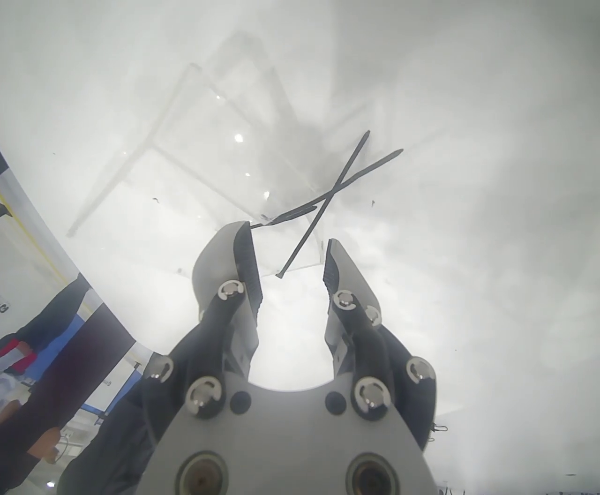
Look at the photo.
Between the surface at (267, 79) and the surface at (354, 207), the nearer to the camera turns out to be the surface at (267, 79).
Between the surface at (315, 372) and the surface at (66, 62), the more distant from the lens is the surface at (315, 372).
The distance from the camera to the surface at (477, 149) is 9.7 centimetres.
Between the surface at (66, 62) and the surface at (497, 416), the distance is 54.7 centimetres.
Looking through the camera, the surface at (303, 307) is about 22.6 centimetres away.
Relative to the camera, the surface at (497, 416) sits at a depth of 26.2 centimetres.
